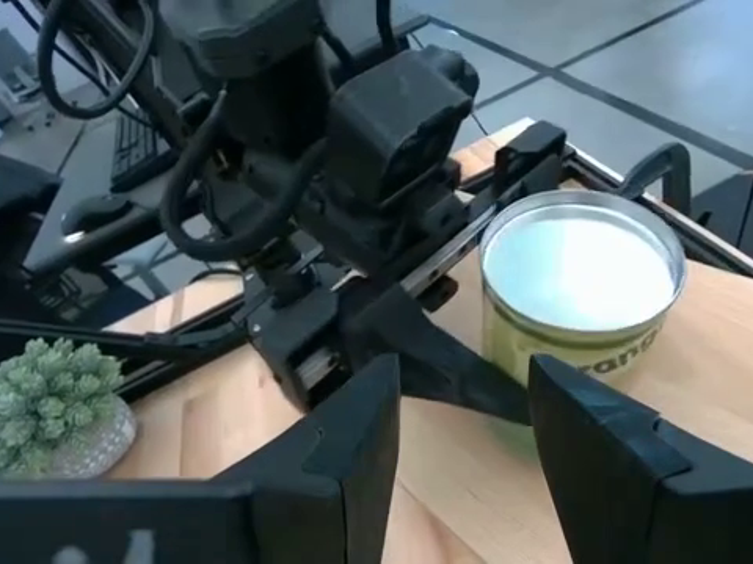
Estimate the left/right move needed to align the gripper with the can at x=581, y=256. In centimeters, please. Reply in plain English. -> 4.8 cm right, approximately.
